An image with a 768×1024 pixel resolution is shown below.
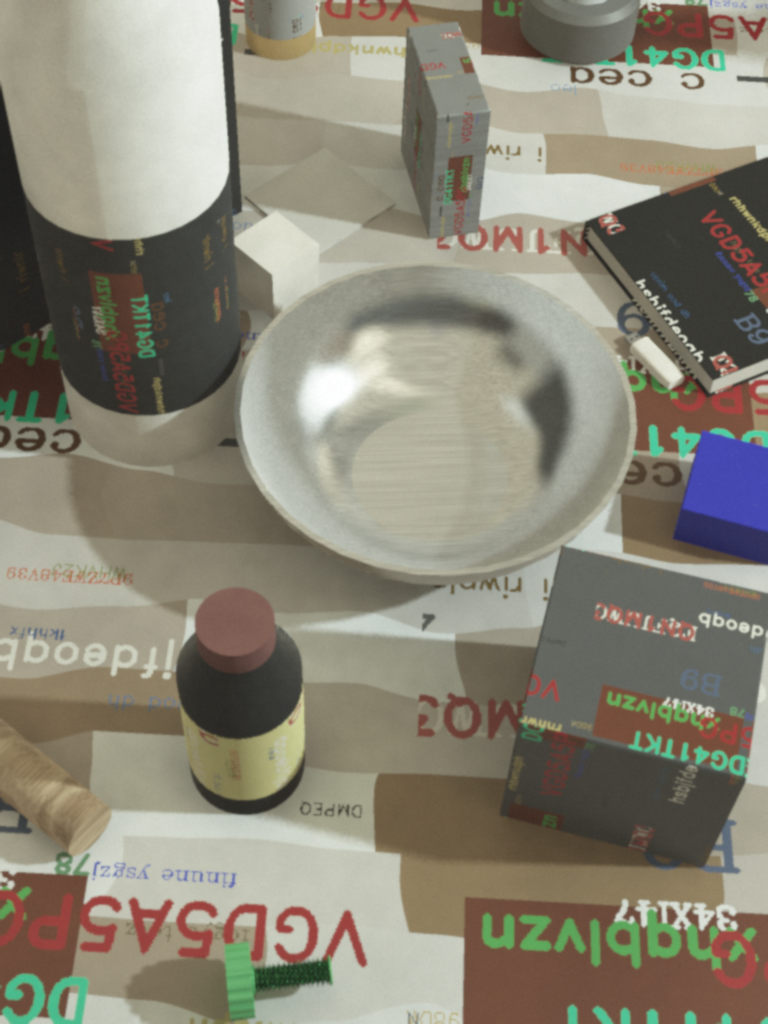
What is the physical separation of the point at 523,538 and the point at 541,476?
41 mm

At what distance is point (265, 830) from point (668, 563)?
0.758 feet

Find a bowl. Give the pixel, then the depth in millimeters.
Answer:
[435,421], 797 millimeters

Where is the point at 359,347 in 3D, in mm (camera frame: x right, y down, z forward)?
(-12, -82, 797)

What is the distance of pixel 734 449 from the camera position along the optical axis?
76.5cm

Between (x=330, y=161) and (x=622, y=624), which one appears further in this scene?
(x=330, y=161)

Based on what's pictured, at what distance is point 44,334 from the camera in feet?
2.718

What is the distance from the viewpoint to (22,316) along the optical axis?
2.669 feet

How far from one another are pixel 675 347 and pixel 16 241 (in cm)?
33.9

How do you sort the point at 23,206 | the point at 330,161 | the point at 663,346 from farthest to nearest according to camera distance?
1. the point at 330,161
2. the point at 663,346
3. the point at 23,206

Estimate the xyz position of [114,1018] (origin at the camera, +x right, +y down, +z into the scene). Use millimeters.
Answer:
(-106, 198, 625)

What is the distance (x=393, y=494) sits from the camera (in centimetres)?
77.0

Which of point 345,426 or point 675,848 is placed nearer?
point 675,848

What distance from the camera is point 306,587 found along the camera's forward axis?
743 mm

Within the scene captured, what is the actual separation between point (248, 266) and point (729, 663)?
34.0cm

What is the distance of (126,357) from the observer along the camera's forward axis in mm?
714

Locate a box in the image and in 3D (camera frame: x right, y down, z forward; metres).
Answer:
[444,129], at (0.031, -0.195, 0.813)

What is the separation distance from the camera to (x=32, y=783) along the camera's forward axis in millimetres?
654

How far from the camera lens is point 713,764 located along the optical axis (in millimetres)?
603
